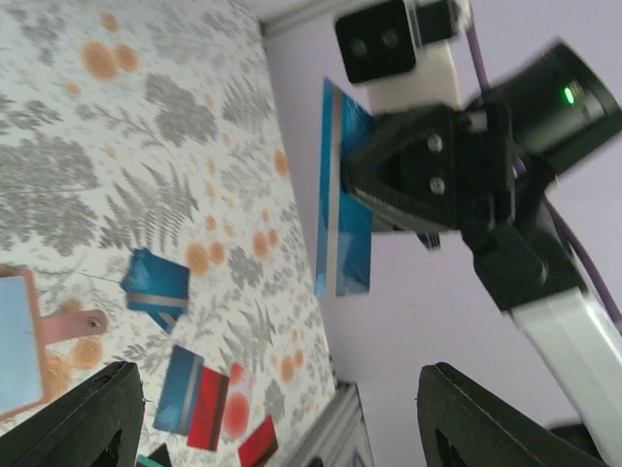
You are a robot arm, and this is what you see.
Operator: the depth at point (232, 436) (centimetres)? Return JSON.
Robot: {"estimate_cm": 50.9}
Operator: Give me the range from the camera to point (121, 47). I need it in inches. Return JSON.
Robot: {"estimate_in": 17.3}
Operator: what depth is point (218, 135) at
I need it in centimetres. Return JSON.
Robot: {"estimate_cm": 57.7}
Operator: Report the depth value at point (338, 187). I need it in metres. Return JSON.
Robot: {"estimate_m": 0.171}
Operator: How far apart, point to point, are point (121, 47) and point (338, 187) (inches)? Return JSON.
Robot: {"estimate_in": 15.4}
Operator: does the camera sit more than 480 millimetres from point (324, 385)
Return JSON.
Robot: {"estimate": true}
